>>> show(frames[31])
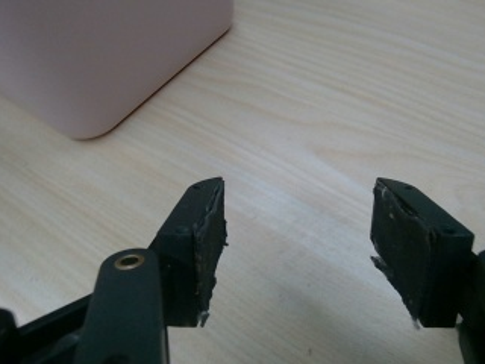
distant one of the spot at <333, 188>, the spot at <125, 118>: The spot at <125, 118>.
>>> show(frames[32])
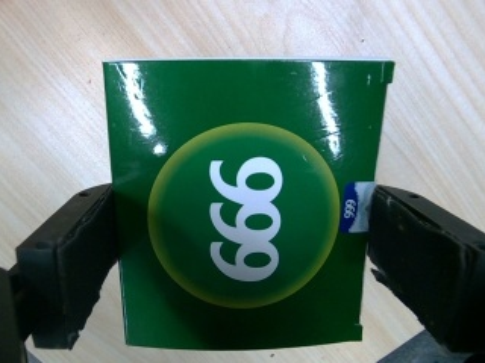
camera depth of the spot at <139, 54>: 172 millimetres.
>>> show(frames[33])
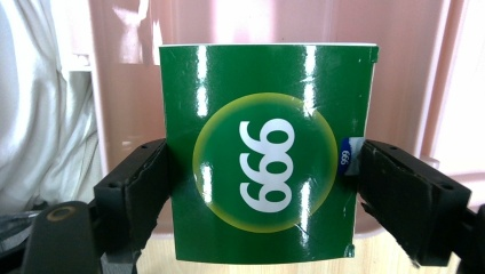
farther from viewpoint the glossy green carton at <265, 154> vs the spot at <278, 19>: The spot at <278, 19>.
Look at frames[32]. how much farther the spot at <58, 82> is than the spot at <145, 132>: 86 millimetres.
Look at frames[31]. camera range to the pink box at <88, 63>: 164 millimetres.
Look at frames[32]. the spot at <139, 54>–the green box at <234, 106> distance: 113 millimetres.
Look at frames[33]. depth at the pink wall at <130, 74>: 234 millimetres.
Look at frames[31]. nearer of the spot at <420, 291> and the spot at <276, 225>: The spot at <420, 291>.
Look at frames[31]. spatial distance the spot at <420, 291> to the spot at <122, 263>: 65 millimetres.
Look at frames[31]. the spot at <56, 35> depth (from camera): 147 millimetres.
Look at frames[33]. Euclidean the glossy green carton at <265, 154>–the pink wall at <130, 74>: 195 millimetres.
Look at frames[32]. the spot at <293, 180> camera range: 90 millimetres.
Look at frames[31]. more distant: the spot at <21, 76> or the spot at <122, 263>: The spot at <21, 76>.
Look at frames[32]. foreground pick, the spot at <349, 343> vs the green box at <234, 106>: The green box at <234, 106>.
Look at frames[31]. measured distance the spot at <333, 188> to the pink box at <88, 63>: 134 millimetres.
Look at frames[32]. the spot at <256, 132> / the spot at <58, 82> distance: 139 millimetres.
